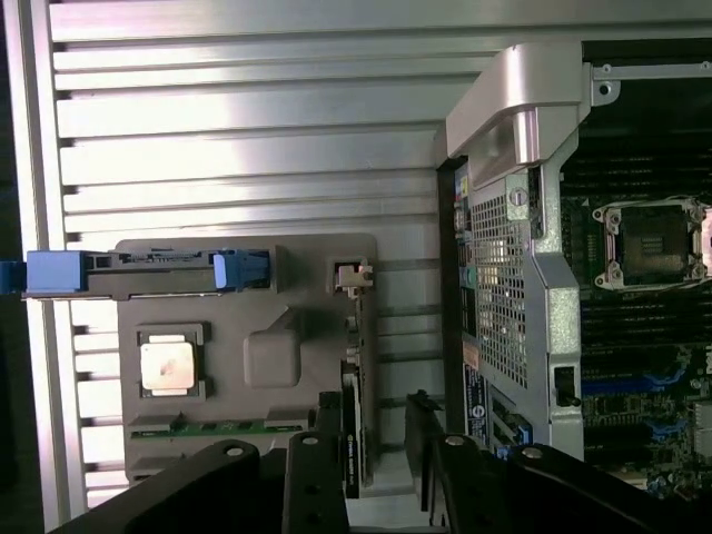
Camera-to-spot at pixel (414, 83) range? around 37.3 cm
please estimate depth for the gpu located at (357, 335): around 29.7 cm
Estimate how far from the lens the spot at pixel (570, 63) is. around 20.7 cm
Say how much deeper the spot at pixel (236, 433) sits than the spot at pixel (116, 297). around 13.2 cm
